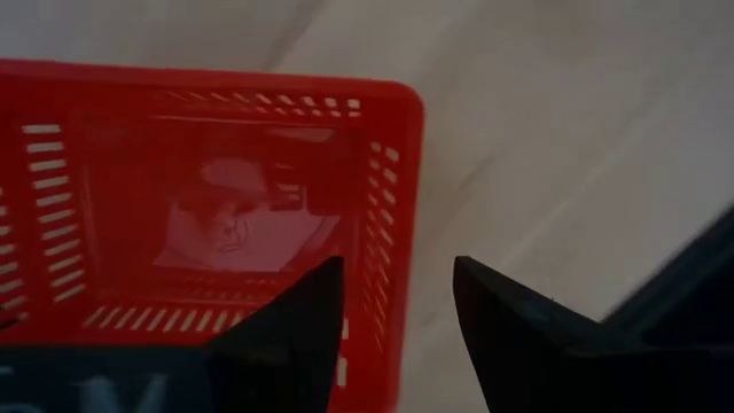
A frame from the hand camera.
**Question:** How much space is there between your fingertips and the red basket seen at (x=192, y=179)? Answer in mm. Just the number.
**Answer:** 112

